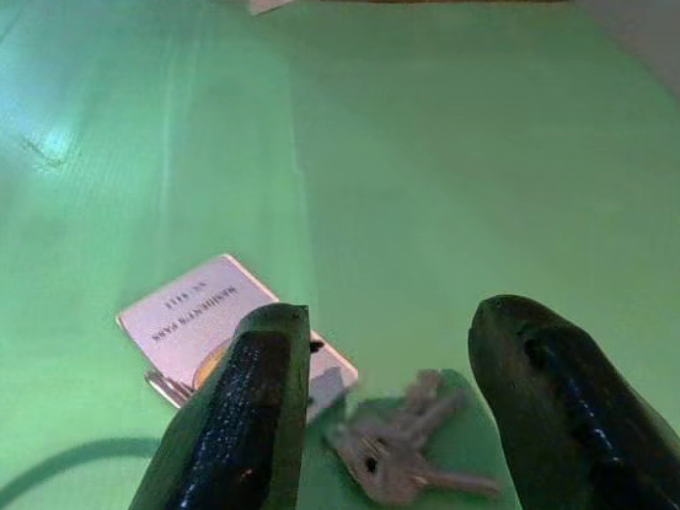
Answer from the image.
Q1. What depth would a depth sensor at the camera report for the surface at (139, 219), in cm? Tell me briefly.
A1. Roughly 23.6 centimeters.

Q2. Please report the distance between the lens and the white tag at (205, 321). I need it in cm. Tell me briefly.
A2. About 19.8 centimeters from the camera.

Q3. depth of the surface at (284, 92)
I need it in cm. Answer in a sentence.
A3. That's 32.2 centimeters.

